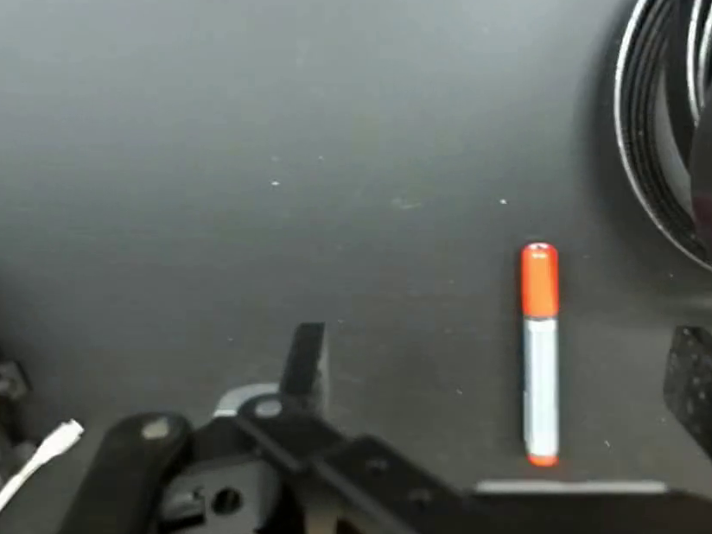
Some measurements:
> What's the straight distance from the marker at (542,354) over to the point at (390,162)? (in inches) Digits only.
5.2
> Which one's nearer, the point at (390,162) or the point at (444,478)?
point at (390,162)
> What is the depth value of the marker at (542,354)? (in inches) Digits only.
13.4
